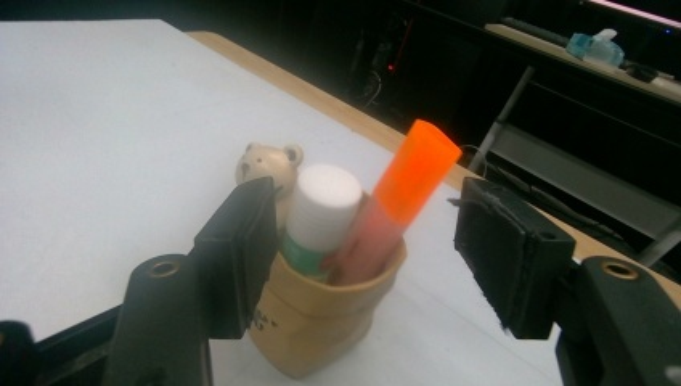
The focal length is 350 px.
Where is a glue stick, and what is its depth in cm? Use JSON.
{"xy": [426, 156], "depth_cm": 14.0}
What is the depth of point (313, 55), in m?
1.422
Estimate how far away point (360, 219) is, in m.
0.165
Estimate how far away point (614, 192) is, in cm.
135.7
